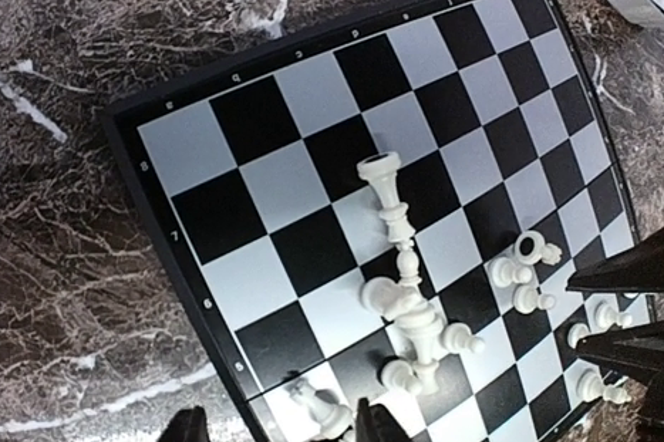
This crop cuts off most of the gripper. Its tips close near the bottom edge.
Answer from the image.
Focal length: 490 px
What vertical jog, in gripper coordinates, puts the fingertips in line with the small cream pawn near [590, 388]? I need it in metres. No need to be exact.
Down: 0.13 metres.

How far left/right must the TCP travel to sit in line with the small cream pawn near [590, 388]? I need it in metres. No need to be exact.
Right: 0.19 metres.

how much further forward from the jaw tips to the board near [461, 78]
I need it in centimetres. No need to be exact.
18 centimetres.

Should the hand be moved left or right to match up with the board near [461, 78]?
Right.

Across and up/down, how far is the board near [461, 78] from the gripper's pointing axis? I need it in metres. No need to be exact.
Right: 0.10 metres; up: 0.03 metres.

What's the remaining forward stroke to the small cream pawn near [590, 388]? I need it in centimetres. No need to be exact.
10 centimetres.

